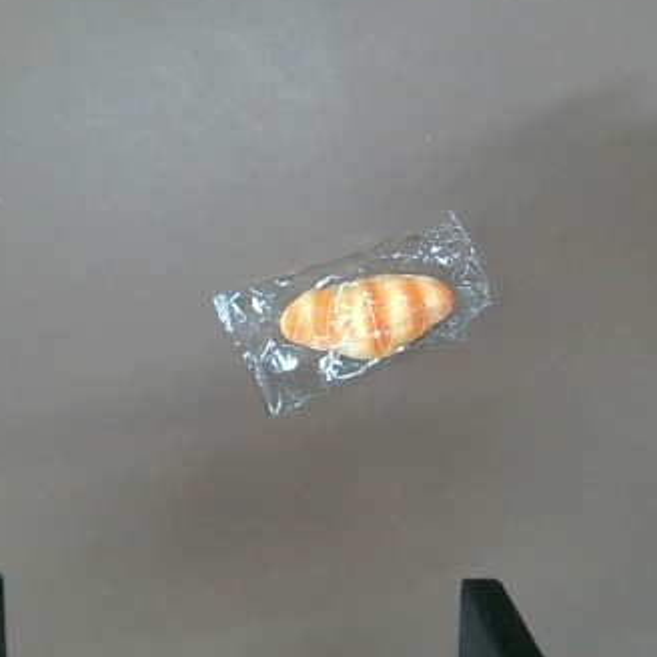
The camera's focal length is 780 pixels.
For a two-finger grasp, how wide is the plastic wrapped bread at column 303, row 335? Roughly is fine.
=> 4 inches.
